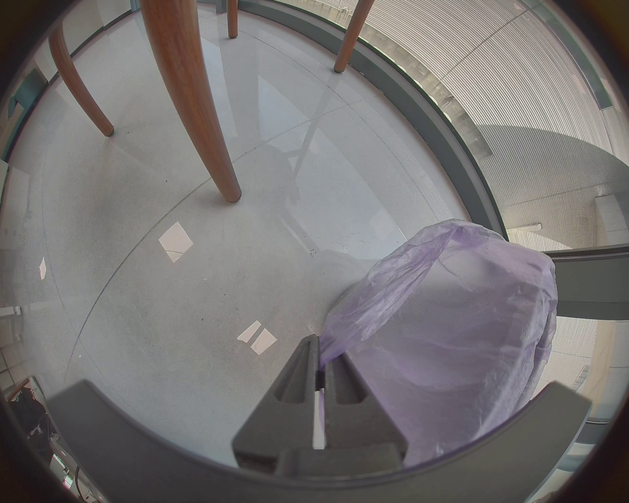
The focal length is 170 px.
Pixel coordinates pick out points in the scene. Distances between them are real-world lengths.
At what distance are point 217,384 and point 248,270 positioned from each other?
0.202m

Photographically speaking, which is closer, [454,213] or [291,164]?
[291,164]

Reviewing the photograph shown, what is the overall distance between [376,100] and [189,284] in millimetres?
546

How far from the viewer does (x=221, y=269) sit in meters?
0.229

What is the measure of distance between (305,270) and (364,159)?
236mm

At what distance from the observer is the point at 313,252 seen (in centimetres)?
26.2

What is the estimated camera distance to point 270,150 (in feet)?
0.835

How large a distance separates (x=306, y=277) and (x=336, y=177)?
17.4cm

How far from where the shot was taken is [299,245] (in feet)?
0.847

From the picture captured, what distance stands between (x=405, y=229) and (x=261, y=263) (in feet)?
0.886

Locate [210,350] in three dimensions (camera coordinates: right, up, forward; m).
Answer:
(-0.159, -0.150, 0.216)

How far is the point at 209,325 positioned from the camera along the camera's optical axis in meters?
0.219

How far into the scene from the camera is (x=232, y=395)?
0.217 meters

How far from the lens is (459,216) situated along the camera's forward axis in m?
0.355

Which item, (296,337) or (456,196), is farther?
(456,196)

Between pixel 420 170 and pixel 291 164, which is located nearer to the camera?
pixel 291 164

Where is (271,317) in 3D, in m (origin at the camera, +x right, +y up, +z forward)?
(-0.064, -0.096, 0.242)

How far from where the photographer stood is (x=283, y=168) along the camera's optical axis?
258 millimetres

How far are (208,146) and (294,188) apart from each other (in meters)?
0.156

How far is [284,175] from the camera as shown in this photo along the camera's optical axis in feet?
0.847

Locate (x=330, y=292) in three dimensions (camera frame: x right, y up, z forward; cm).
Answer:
(2.6, -6.3, 26.5)
